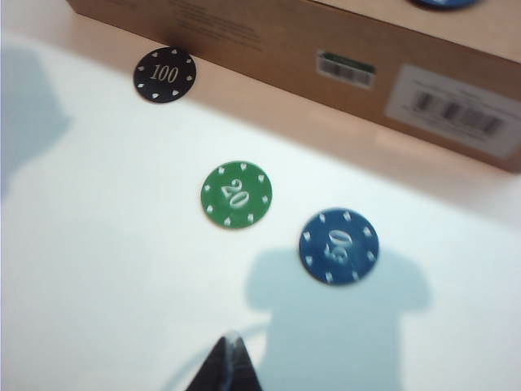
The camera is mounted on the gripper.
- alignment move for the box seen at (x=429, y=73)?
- Right by 7.4 cm; up by 4.4 cm.
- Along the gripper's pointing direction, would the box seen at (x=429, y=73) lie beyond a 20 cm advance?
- No.
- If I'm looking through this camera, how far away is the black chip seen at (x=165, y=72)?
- 22.5 cm.
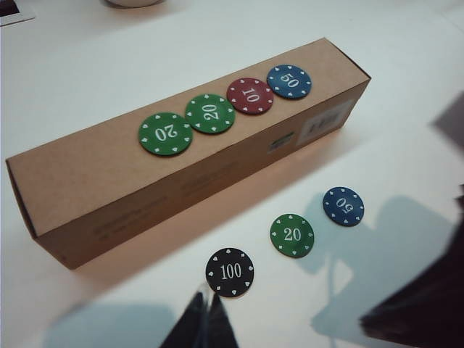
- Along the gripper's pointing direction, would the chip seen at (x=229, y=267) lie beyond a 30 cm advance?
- No.
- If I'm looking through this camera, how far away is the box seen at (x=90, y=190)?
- 21.3 cm.
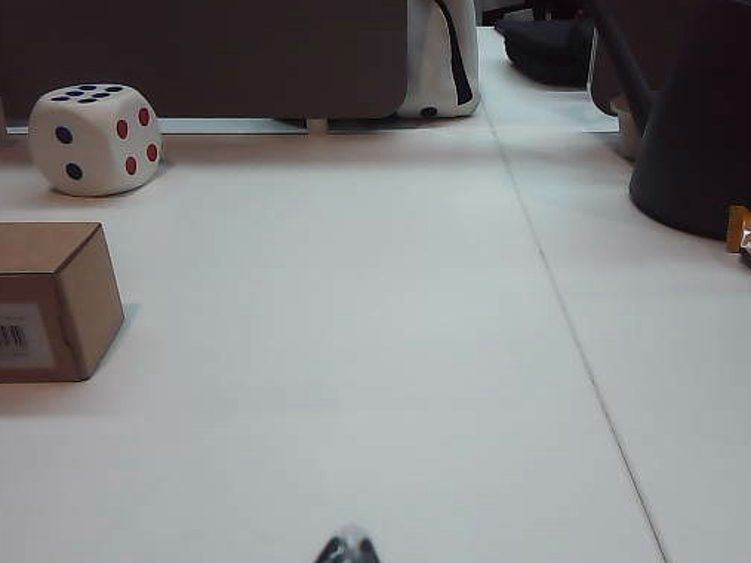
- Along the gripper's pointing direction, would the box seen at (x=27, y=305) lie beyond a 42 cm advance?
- No.
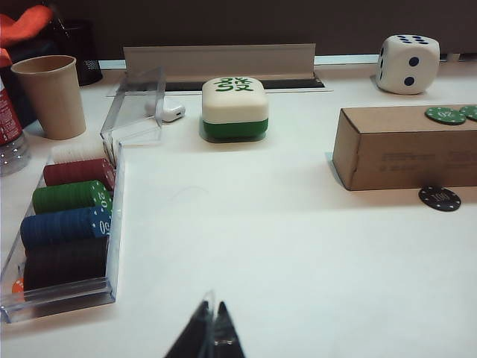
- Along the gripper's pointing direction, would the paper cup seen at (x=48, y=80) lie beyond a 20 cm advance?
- Yes.
